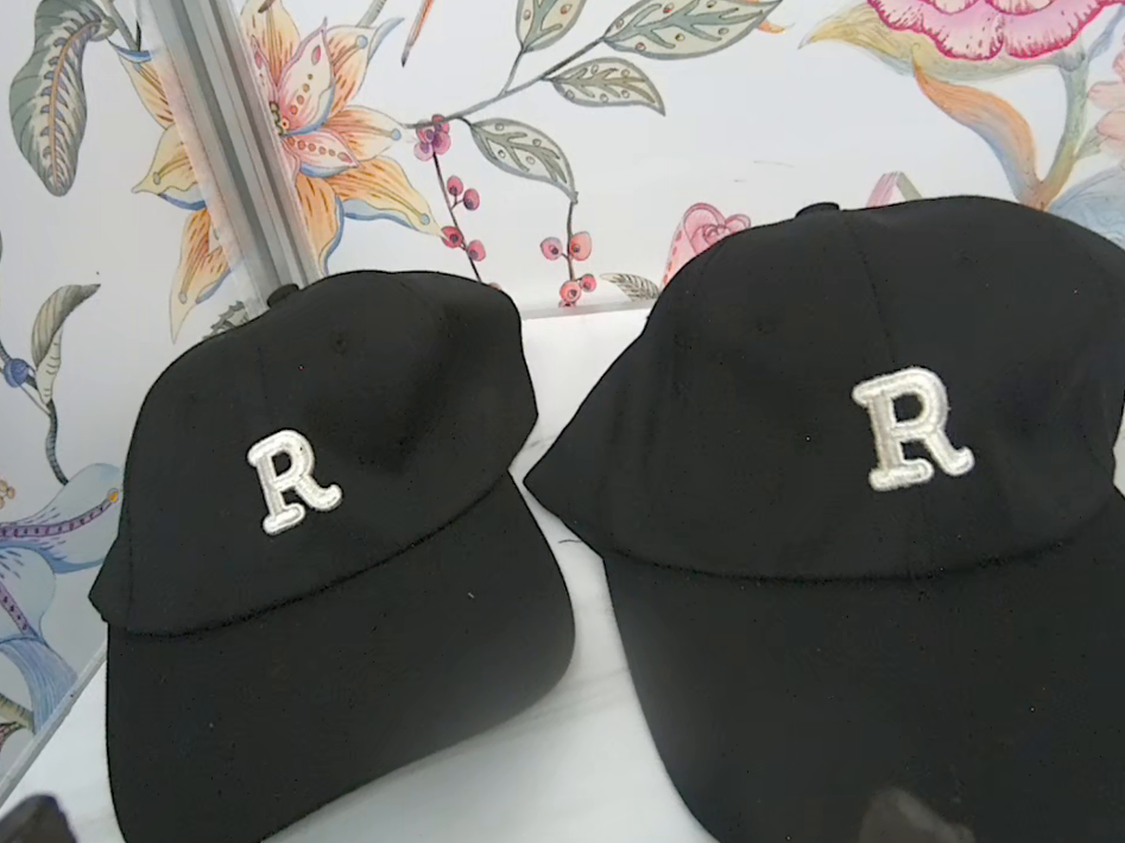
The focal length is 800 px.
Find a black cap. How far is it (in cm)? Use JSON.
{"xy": [904, 603], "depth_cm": 22.4}
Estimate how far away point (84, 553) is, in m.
0.40
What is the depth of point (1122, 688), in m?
0.20
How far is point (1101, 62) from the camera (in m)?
0.39
